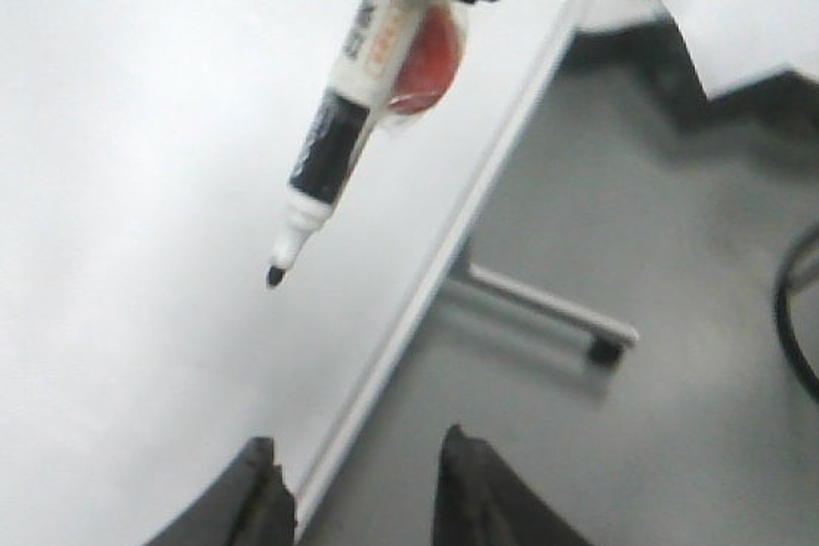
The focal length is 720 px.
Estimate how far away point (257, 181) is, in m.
0.367
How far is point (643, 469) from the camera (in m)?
1.189
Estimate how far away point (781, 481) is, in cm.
118.0
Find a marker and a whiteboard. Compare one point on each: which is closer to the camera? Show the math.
Marker: at (385, 28), depth ~ 16.8 cm
Whiteboard: at (95, 346), depth ~ 32.2 cm
Comparison: 16.8 < 32.2
Answer: marker
